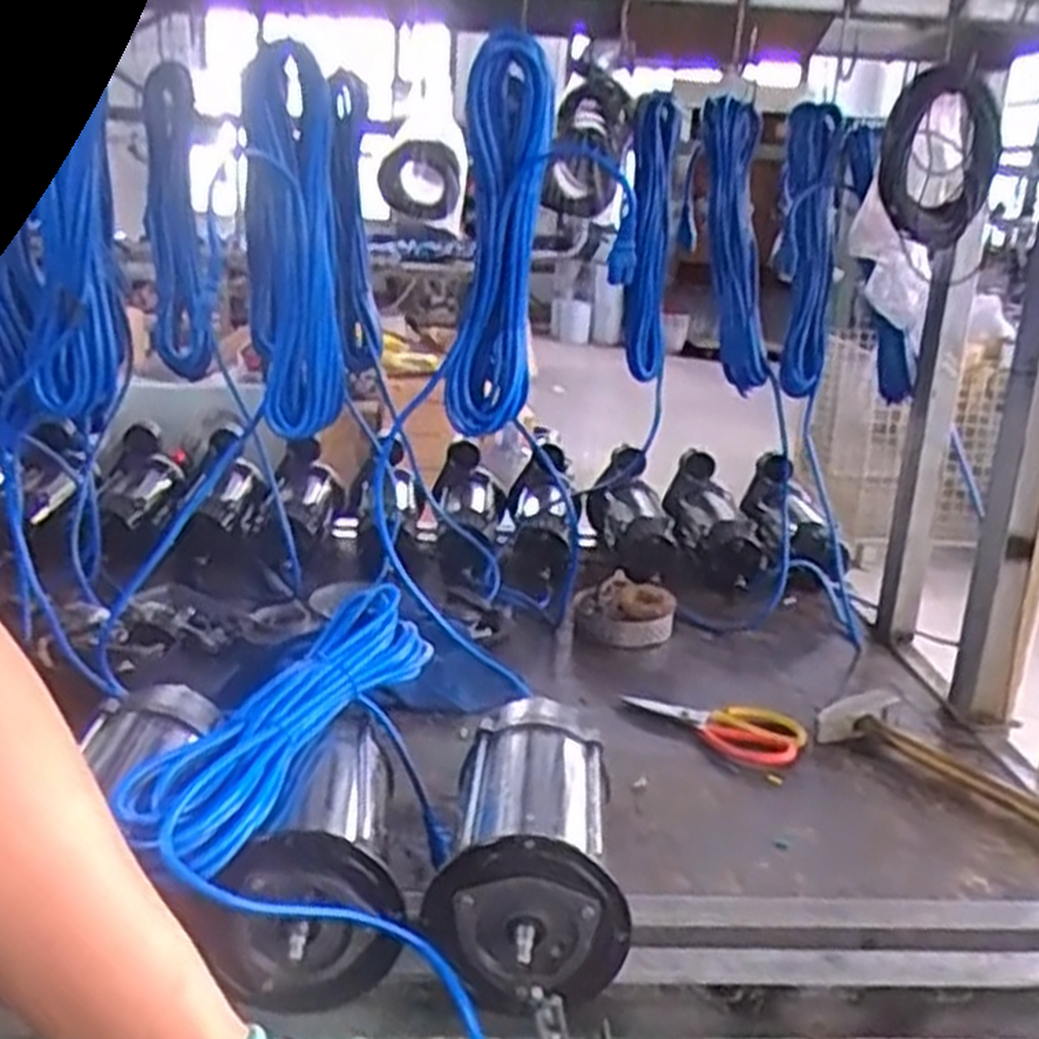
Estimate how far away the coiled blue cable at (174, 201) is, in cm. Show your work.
Edges: (164, 61), (186, 380)
Physical size ~ 38.7 cm
Size in the image = sqrt((186 - 164)**2 + (380 - 61)**2) = 320 px
Focal length ~ 1070 px
Distance = focal length * physical size / size in the image = 1070 * 38.7 / 320 = 129.4 cm
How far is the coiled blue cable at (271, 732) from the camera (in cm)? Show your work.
Edges: (138, 847), (417, 627)
Physical size ~ 28.3 cm
Size in the image = sqrt((417 - 138)**2 + (847 - 627)**2) = 355 px
Distance = focal length * physical size / size in the image = 1070 * 28.3 / 355 = 85.3 cm
